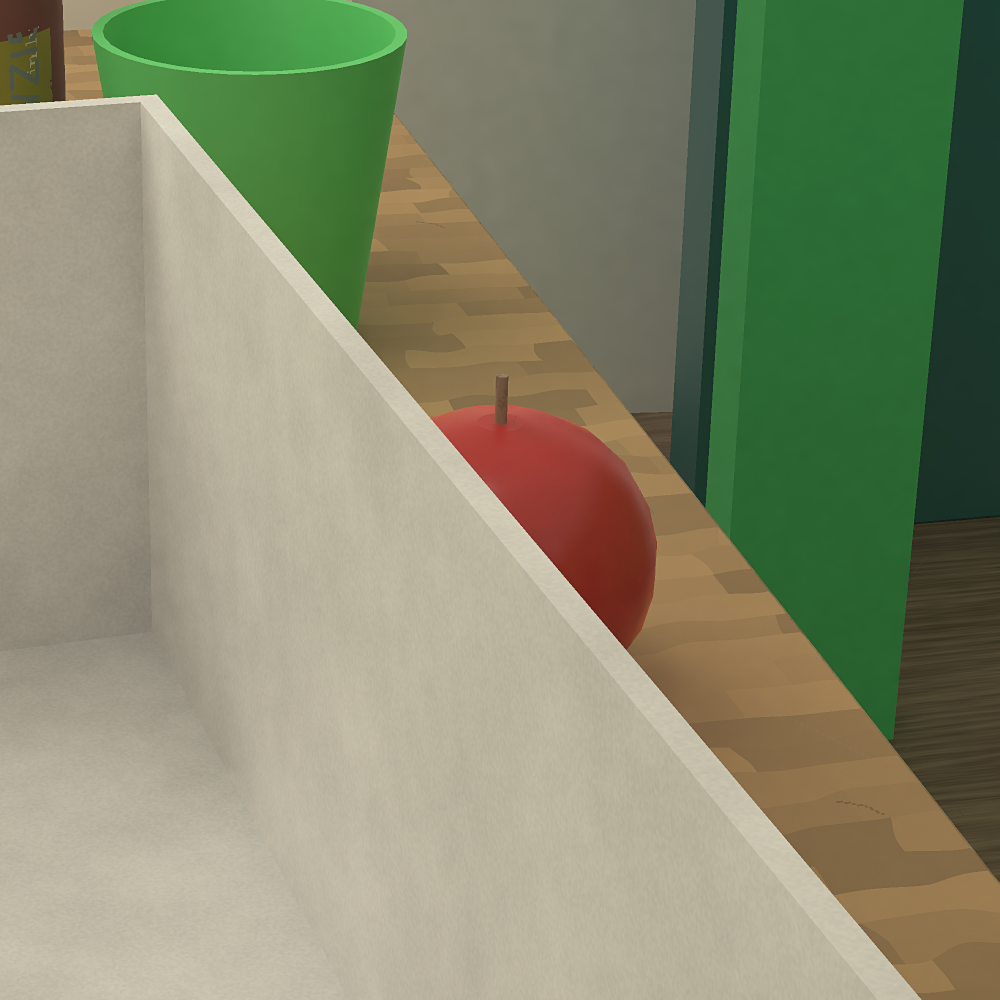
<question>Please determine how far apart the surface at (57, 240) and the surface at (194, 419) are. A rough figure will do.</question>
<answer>Straight line: 50 mm.</answer>
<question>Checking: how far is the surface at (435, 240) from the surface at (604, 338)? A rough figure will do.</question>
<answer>Around 2034 mm.</answer>
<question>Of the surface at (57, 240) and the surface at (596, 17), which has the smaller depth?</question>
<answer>Going with the surface at (57, 240).</answer>
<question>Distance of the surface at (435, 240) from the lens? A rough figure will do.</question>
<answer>I'd estimate 870 mm.</answer>
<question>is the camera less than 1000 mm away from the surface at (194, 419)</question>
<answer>yes</answer>
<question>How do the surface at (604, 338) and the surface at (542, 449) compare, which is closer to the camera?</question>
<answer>The surface at (542, 449), it seems.</answer>
